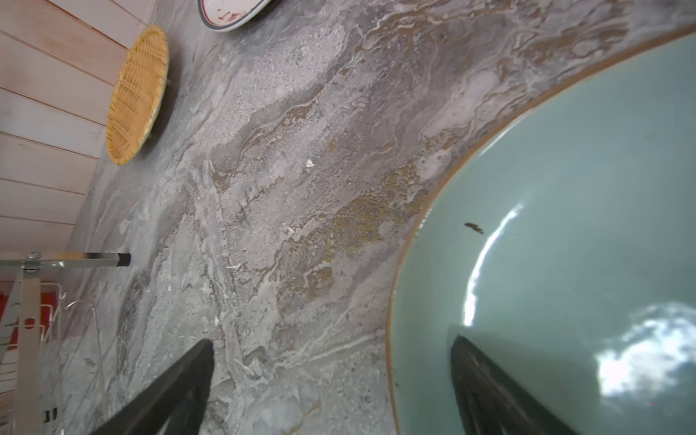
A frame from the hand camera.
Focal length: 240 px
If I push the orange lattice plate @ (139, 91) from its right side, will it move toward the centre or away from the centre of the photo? away from the centre
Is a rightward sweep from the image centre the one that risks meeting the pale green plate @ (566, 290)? yes
